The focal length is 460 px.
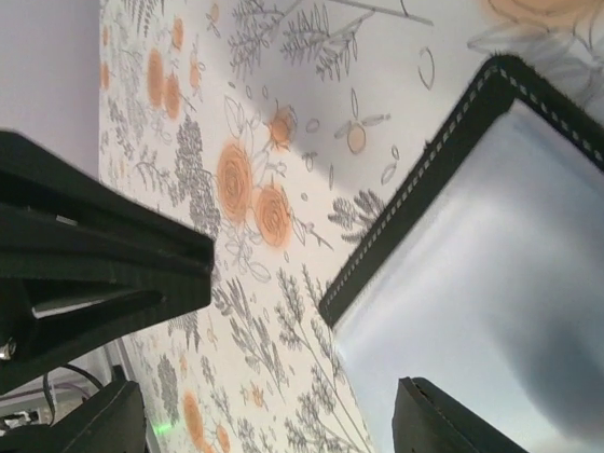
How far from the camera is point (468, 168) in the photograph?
11.1 centimetres

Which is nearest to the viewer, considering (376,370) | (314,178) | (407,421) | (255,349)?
(407,421)

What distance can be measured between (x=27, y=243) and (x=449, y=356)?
0.360ft

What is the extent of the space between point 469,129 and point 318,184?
7.3cm

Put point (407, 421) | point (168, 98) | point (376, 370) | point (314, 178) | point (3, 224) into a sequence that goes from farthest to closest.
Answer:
1. point (168, 98)
2. point (314, 178)
3. point (376, 370)
4. point (3, 224)
5. point (407, 421)

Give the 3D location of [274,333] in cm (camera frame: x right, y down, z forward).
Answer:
(-1.3, 5.0, 21.6)

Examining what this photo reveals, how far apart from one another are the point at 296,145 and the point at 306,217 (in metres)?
0.029

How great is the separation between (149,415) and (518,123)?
45.8 centimetres

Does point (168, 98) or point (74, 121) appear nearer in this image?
point (168, 98)

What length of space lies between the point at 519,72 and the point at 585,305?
50mm

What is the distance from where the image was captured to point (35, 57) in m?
0.495

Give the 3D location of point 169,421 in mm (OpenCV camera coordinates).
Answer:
(-114, 167, 385)

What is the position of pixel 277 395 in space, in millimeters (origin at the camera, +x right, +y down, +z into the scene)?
(-12, 81, 218)

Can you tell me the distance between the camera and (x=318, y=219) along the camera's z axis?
178mm

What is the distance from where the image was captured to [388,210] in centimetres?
13.9

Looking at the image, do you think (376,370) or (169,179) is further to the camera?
(169,179)

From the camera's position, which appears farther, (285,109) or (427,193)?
(285,109)

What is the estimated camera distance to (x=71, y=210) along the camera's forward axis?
137 millimetres

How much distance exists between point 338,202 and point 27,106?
502 millimetres

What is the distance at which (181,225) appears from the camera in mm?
148

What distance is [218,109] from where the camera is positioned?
24.5cm

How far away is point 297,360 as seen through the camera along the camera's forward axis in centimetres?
20.0

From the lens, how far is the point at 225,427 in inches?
10.91
